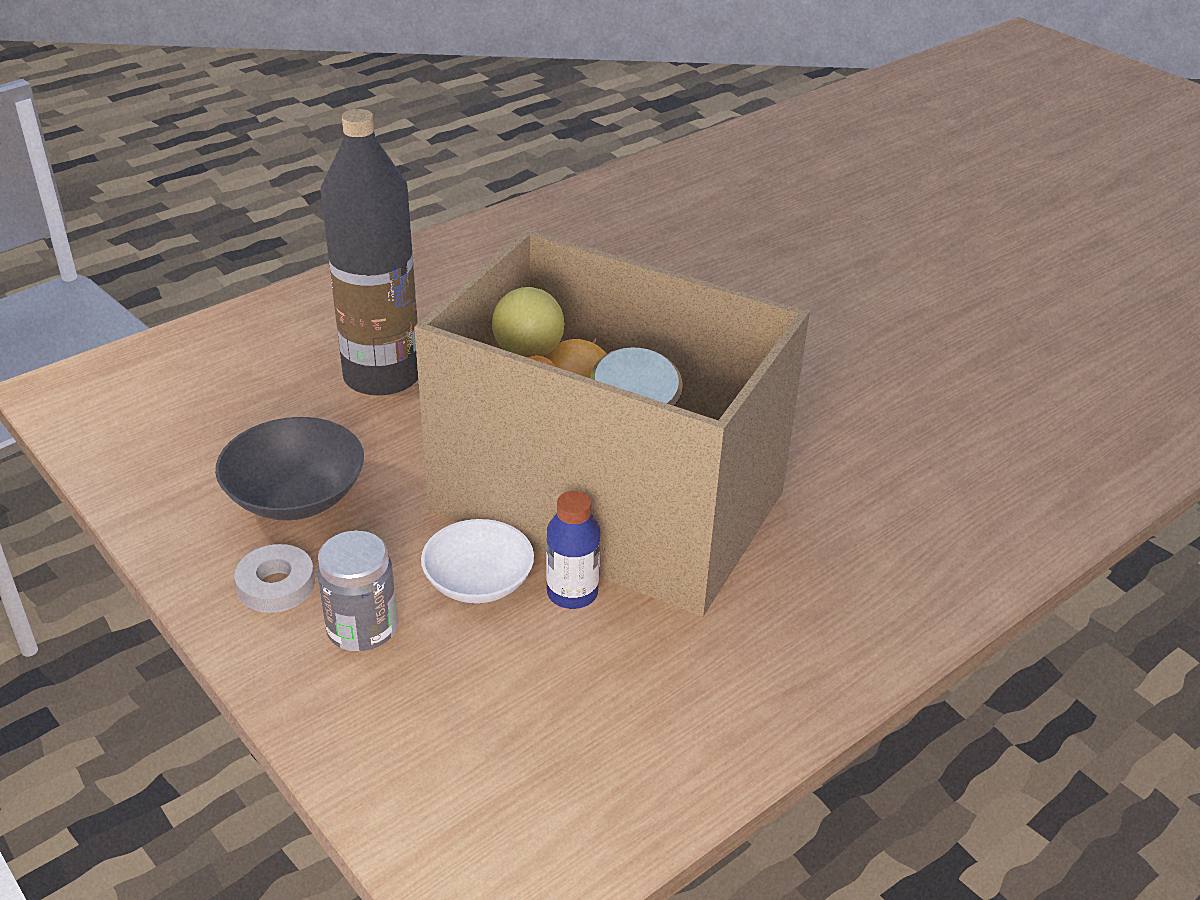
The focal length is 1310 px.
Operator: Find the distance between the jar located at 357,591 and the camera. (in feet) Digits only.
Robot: 3.7
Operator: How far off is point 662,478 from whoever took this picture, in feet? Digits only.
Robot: 3.7
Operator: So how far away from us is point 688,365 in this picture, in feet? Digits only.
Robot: 4.3
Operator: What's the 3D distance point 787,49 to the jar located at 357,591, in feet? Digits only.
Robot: 12.5
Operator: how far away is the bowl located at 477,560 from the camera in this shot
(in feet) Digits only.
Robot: 4.1
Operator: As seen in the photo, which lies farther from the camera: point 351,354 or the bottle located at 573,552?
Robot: point 351,354
